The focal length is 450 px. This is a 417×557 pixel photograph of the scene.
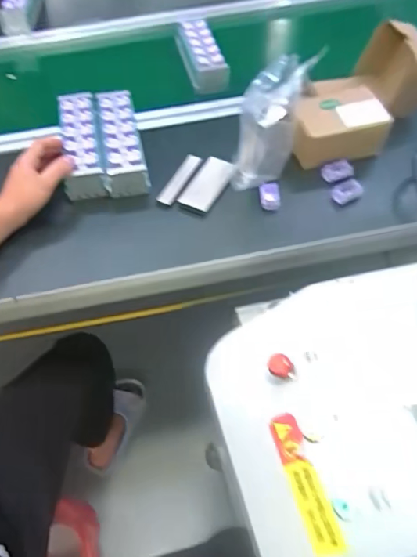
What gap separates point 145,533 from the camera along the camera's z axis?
1071 mm

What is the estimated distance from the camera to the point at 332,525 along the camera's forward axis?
0.40 metres

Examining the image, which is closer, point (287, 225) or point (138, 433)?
point (287, 225)

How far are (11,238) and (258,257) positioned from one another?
326 millimetres

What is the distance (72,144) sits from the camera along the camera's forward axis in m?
0.63

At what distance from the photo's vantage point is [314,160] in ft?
2.32

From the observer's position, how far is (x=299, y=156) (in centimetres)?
70.1

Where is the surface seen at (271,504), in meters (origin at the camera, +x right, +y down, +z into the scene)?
(0.061, 0.223, 0.443)

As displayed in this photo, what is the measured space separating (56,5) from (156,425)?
3.993 feet

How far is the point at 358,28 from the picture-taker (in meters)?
1.13

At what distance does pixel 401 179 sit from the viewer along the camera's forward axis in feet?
2.25

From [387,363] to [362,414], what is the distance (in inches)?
2.21

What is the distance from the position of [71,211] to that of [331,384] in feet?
1.33

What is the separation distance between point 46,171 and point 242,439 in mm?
407

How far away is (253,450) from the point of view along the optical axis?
1.546ft

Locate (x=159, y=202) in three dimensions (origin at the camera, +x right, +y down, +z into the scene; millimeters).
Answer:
(-71, -104, 632)

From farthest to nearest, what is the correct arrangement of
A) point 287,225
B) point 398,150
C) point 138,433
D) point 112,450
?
1. point 138,433
2. point 112,450
3. point 398,150
4. point 287,225

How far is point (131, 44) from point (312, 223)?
0.62 metres

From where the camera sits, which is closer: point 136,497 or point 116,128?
point 116,128

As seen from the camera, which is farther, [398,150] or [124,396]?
[124,396]

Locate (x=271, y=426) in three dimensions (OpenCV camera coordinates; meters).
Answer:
(0.064, 0.153, 0.469)

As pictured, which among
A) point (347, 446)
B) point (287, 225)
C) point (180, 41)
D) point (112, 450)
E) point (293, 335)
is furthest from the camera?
point (112, 450)

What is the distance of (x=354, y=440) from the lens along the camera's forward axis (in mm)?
435
